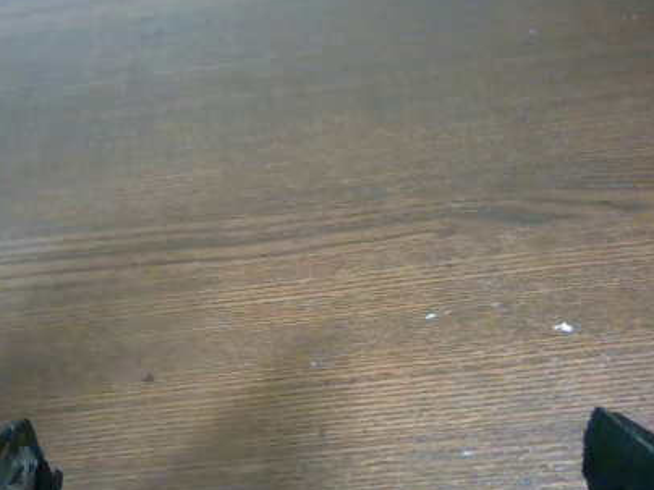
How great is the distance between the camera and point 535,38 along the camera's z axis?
14.72 inches

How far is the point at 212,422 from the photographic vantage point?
212 mm

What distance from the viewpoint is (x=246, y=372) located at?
225mm

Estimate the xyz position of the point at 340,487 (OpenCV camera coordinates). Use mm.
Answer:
(5, 91, 194)

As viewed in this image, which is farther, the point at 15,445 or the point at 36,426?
the point at 36,426

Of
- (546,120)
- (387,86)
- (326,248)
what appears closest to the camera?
(326,248)

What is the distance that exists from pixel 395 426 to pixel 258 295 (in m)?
0.088

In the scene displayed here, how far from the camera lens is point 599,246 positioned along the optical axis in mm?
259

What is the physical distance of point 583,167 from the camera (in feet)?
0.962

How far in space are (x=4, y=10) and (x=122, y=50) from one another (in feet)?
0.519

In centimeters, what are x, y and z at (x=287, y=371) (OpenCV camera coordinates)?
(-1.7, 5.5, 22.5)

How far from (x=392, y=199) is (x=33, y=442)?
0.740ft

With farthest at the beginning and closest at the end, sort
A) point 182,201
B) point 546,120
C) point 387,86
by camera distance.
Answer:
point 387,86, point 546,120, point 182,201

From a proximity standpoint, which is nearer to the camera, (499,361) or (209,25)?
(499,361)

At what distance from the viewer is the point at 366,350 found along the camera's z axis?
23.0cm

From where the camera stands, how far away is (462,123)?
0.322 m

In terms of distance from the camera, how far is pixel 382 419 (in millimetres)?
210

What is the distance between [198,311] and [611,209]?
8.33 inches

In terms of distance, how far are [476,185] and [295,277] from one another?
0.367ft

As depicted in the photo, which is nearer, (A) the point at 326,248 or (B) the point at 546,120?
(A) the point at 326,248

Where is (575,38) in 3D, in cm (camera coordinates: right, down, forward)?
(16.9, -14.1, 37.1)

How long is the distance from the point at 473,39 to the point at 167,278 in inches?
10.64

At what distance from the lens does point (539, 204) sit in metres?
0.278
